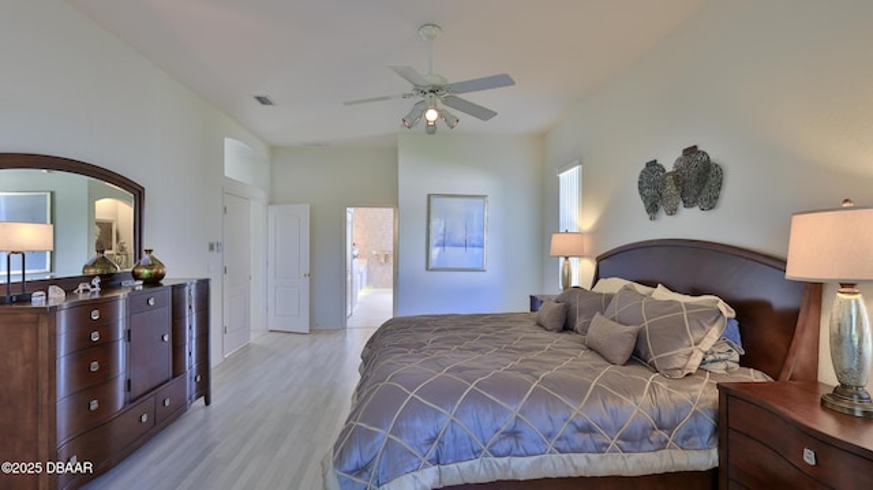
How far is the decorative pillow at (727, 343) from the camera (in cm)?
206.8
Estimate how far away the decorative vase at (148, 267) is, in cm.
298.2
